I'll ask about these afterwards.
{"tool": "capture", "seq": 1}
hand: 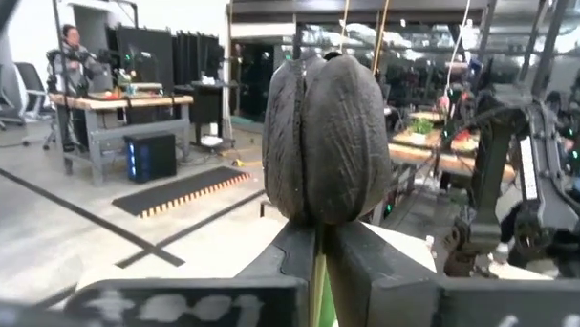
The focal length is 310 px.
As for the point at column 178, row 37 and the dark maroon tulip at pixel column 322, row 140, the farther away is the point at column 178, row 37.
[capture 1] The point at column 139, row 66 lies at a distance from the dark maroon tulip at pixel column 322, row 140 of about 4.06 metres.
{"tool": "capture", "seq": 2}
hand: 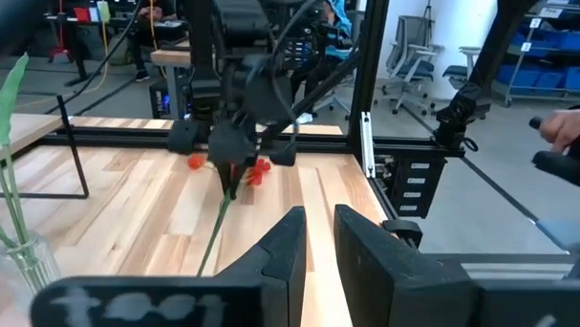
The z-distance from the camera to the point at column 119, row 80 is 4.12 metres.
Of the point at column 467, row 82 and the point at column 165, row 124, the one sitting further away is the point at column 165, row 124.
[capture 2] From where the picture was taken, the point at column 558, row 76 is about 4.13 metres away.
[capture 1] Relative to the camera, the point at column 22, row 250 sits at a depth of 2.11 metres.
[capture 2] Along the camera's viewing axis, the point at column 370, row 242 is 0.07 metres out.
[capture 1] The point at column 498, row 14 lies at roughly 3.85 metres from the camera.
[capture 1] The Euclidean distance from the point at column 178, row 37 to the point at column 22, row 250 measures 3.00 metres.
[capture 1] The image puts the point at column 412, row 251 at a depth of 0.77 metres.
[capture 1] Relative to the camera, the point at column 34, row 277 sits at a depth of 1.86 metres.
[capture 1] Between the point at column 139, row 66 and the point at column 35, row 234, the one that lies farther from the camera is the point at column 139, row 66.
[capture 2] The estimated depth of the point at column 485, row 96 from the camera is 0.68 metres.
